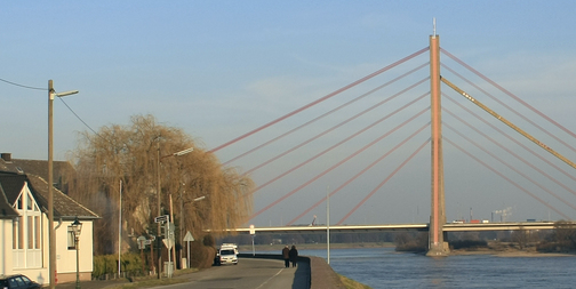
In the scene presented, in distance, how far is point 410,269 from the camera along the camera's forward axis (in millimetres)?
77783

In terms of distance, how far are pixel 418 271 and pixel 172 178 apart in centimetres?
2278

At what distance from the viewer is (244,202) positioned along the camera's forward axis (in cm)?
6752

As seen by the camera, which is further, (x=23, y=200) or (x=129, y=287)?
(x=23, y=200)

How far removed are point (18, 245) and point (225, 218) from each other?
2291 cm

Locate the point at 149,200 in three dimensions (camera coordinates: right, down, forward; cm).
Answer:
(-907, 366, 6192)

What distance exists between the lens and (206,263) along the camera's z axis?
6768 cm

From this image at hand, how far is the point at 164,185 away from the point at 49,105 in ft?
98.0

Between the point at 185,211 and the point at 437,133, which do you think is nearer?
the point at 185,211

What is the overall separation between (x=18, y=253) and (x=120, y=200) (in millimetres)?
13077

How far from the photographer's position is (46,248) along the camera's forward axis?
158 feet

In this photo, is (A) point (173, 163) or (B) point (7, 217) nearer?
(B) point (7, 217)

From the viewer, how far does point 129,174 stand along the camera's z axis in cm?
6117

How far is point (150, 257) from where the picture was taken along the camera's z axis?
60.5 meters

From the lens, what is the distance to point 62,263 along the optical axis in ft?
170

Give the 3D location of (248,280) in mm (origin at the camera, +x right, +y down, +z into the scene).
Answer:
(-1630, 5570, 39219)

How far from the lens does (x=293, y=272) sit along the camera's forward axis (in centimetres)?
4720

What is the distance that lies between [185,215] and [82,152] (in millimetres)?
8241

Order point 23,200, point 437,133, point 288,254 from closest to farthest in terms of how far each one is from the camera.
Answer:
1. point 23,200
2. point 288,254
3. point 437,133

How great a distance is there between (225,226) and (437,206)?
19.2m

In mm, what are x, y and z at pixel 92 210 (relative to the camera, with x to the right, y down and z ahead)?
(-12658, 4284, 61079)

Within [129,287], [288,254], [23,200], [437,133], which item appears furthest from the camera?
[437,133]

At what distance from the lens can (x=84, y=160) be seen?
61886 millimetres
